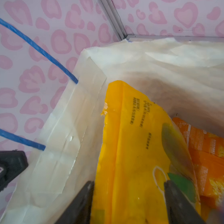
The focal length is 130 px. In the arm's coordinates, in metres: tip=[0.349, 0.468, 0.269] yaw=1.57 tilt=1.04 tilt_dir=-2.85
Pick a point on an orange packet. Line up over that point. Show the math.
Orange packet: pixel (218, 157)
Going straight down, the gripper lands at: (126, 188)
Offset right in the picture: about 0.082 m
Offset up in the picture: about 0.042 m
Picture right, in the arm's axes = (cos(yaw), sin(yaw)) = (cos(1.57), sin(1.57)) = (0.001, 1.000)
Picture up, in the arm's axes = (-sin(yaw), cos(yaw)) = (-1.000, 0.001)
Move = offset right * picture right + offset up * picture up = 0.082 * (0.001, 1.000) + 0.042 * (-1.000, 0.001) = (-0.042, 0.082) m
New position = tip + move = (0.349, 0.468) + (-0.042, 0.082) = (0.307, 0.550) m
Length of the move = sqrt((-0.042)^2 + 0.082^2) = 0.092 m
Lined up to begin with (within 0.02 m)? 0.092 >= 0.02, so no
